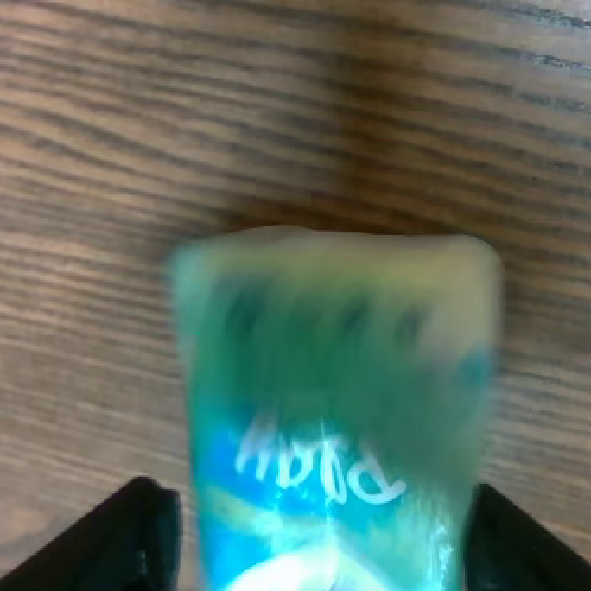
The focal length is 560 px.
Question: Are the gripper fingertips closer than 2 inches to the green packet? True or false?
Answer: True.

